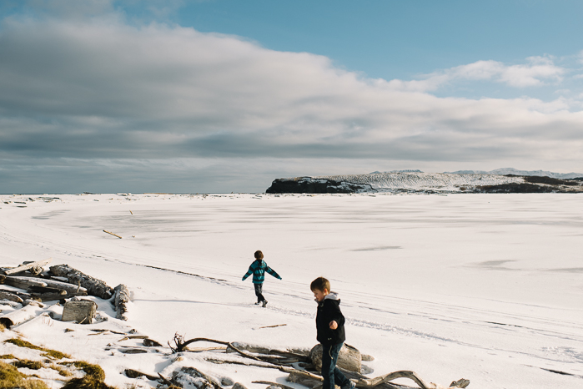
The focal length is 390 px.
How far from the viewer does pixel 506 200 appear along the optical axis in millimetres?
52276

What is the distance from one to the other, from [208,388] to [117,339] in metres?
2.48

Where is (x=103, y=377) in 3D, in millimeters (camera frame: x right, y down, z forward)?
(-1994, 1939, 4124)

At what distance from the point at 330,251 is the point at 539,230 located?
12.1m

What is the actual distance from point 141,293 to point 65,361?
539cm

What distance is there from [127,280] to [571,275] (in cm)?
1309

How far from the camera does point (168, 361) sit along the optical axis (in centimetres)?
524

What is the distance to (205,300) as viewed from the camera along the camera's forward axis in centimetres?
943

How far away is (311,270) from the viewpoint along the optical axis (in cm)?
1330

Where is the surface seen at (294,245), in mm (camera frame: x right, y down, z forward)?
(104, 2332, 17814)

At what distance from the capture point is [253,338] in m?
6.82

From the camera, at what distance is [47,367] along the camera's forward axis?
4096 millimetres

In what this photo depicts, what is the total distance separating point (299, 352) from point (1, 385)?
380 centimetres

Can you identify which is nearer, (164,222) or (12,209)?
(164,222)

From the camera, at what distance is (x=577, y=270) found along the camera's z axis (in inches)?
482

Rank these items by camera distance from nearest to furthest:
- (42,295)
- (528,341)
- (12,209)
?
(528,341), (42,295), (12,209)

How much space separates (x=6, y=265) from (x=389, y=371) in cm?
1134

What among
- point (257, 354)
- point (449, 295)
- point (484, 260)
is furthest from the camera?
point (484, 260)

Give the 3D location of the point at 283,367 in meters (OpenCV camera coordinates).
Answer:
(-0.12, 2.35, 5.32)

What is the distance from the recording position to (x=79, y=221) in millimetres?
28486

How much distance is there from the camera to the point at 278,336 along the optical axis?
691cm

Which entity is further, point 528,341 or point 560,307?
point 560,307

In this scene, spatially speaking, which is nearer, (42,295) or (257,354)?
(257,354)
